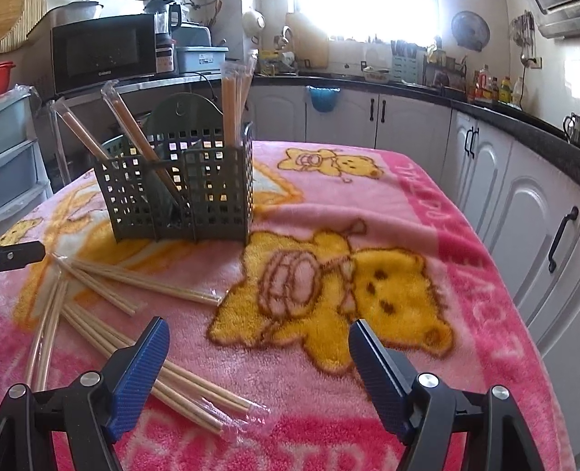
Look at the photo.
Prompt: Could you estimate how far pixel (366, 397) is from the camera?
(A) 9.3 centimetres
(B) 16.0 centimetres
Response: B

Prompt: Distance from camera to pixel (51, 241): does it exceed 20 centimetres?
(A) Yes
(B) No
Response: A

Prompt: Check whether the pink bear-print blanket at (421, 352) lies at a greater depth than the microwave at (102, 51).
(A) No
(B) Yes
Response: A

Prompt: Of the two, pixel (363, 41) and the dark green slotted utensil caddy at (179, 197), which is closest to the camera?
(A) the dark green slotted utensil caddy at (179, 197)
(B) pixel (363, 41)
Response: A

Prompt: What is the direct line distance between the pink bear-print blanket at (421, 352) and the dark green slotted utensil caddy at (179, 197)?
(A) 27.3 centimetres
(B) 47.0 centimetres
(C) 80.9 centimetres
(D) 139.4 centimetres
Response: A

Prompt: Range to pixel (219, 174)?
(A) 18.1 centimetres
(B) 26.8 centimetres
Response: B

